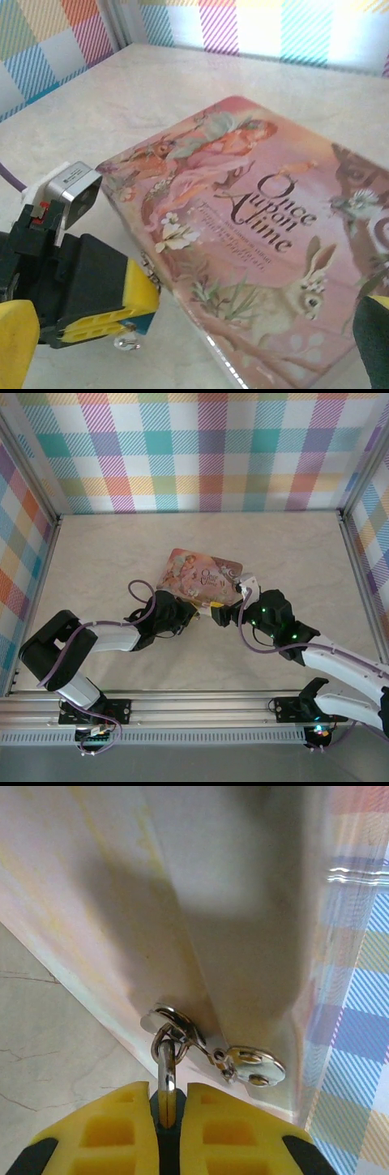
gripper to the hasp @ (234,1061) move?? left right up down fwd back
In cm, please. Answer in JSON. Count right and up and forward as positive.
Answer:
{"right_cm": 1.7, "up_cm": 1.9, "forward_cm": -0.5}
